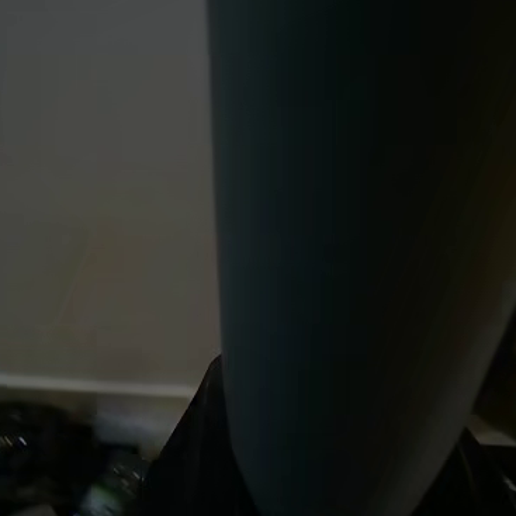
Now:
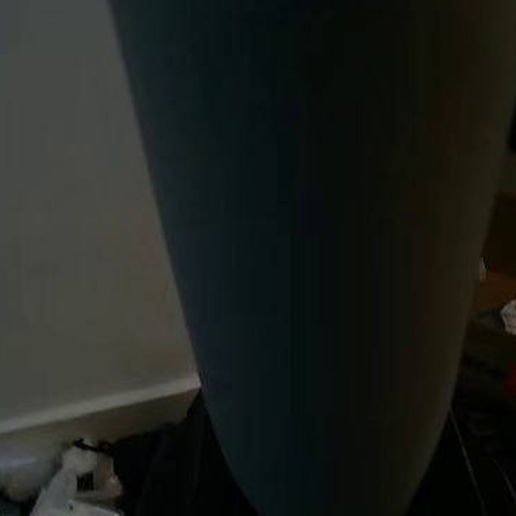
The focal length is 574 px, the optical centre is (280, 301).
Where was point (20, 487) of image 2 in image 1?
[152, 448]
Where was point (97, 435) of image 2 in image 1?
hidden
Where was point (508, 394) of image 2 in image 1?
out of view
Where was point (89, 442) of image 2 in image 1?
hidden
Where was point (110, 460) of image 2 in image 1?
hidden
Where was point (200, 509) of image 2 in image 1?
on the gripper
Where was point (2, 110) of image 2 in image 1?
hidden
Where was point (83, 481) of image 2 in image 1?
hidden
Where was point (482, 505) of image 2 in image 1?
on the gripper
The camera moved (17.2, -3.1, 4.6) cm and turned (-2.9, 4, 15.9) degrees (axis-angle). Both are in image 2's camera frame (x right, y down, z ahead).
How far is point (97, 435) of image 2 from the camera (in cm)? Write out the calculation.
Match in image 1: hidden, so can't triangulate
Estimated depth ≈ 82.4 cm
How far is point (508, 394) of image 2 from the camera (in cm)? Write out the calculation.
Match in image 1: out of view, so can't triangulate
Estimated depth ≈ 83.4 cm
